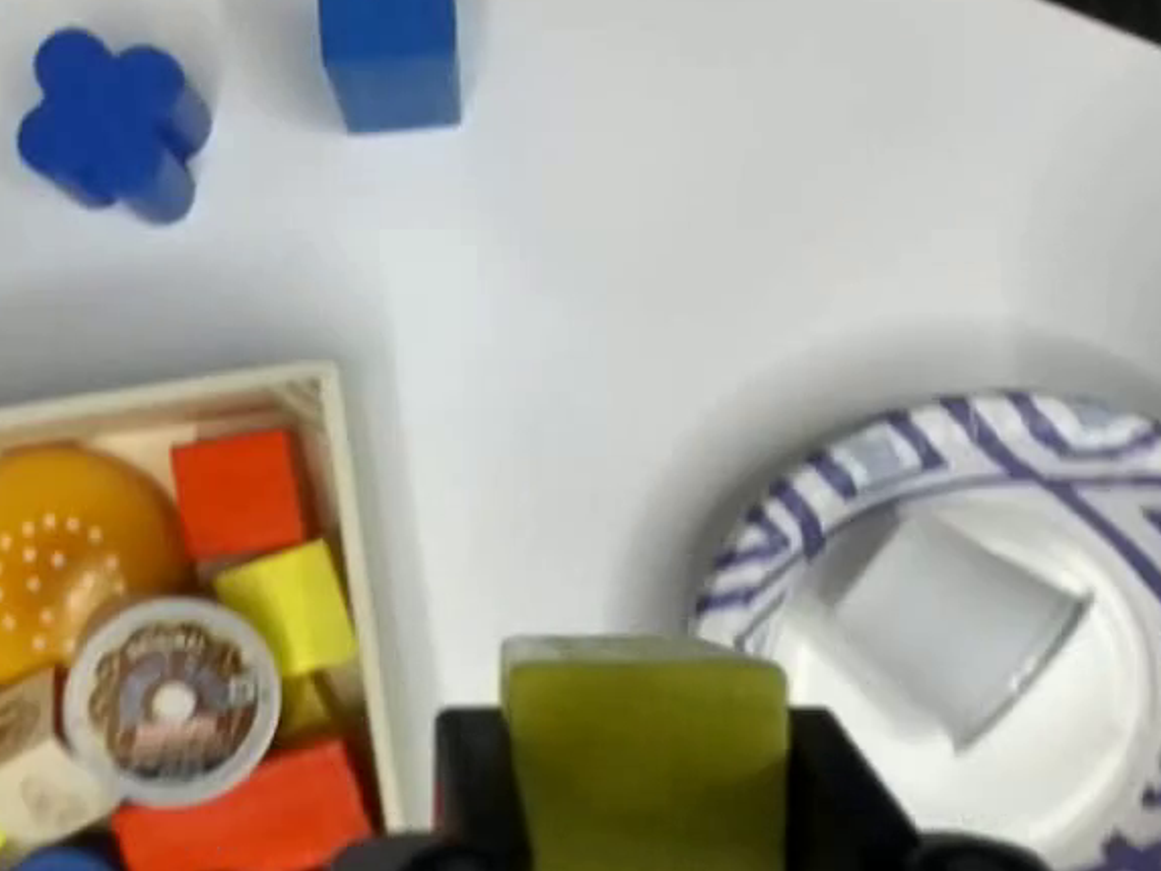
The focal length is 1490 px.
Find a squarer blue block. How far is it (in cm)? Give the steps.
Location: (415, 23)
Edges: (319, 30), (455, 22)
Size in pixels = √((455 - 319)² + (30 - 22)²) = 136 px
Real size ≈ 3.0 cm
Depth = focal length · real size / size in pixels = 1490 · 3.0 / 136 = 32.9 cm
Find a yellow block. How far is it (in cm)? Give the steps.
Location: (279, 587)
Edges: (268, 557), (306, 673)
Size in pixels = √((306 - 268)² + (673 - 557)²) = 122 px
Real size ≈ 3.0 cm
Depth = focal length · real size / size in pixels = 1490 · 3.0 / 122 = 36.6 cm
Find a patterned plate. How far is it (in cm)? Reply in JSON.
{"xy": [1153, 496], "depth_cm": 35.8}
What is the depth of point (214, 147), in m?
0.395
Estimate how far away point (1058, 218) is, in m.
0.379
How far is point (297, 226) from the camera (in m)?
0.394
